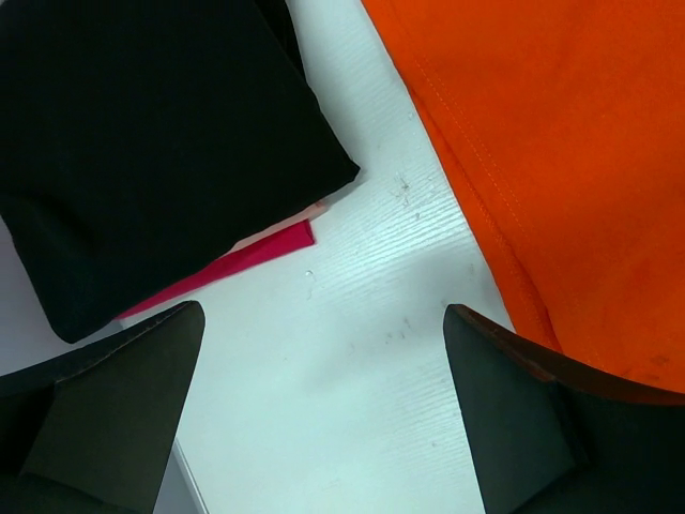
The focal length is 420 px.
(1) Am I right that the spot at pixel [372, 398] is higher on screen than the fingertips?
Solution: No.
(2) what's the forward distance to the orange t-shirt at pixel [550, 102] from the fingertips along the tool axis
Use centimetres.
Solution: 15.3 cm.
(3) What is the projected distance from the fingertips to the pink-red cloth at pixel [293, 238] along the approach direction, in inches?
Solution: Looks like 5.2 in.
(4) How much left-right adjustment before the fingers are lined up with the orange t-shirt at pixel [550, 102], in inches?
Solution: Approximately 5.2 in right.
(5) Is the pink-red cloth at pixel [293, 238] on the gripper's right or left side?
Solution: Left!
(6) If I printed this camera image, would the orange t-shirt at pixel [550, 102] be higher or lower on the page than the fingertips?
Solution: The orange t-shirt at pixel [550, 102] is higher in the camera image.
